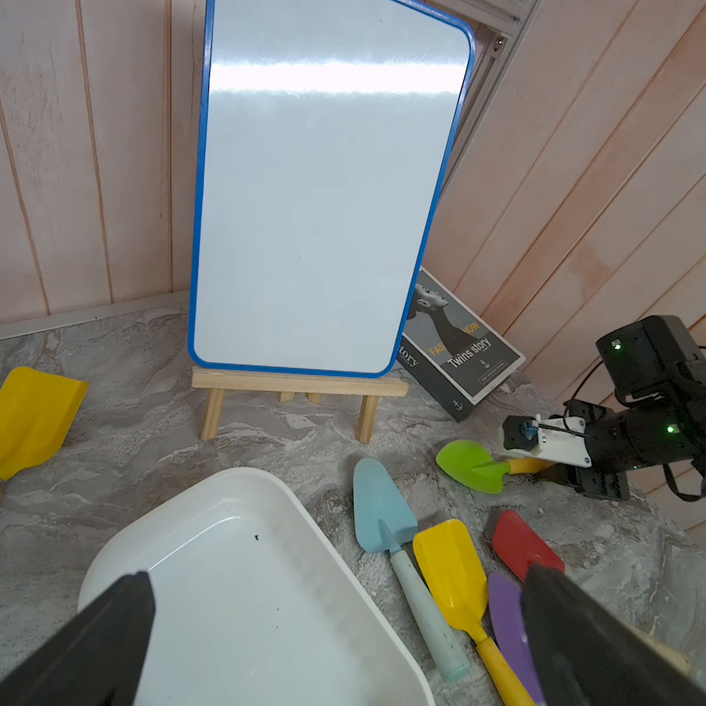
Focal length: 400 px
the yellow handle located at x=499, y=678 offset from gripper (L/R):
Right by 5.6 in
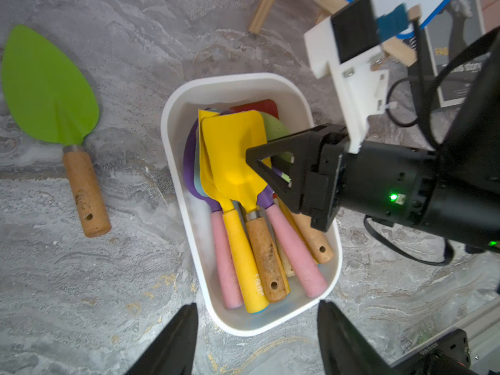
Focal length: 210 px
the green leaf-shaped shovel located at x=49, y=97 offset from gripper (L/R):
Left by 8.1 in
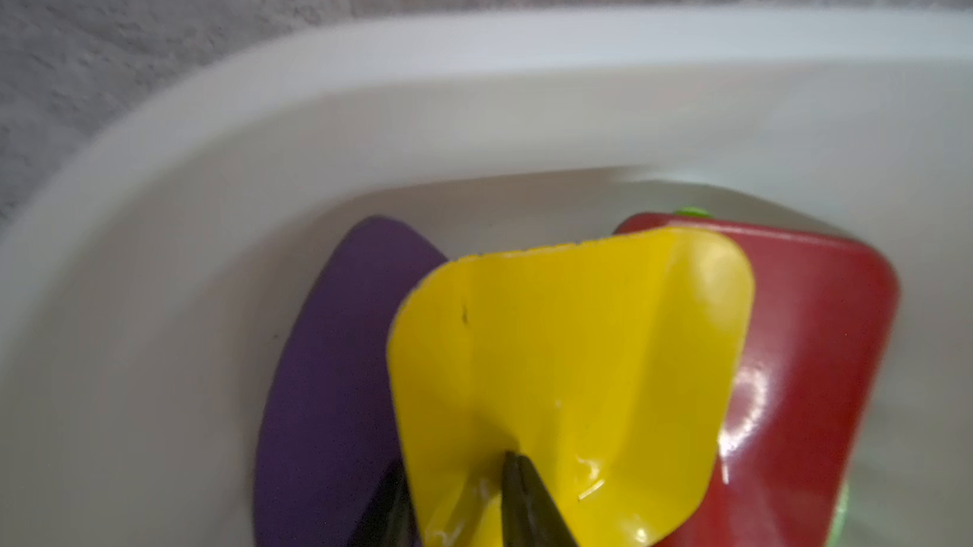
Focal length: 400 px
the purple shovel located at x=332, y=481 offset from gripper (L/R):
Left by 1.1 in
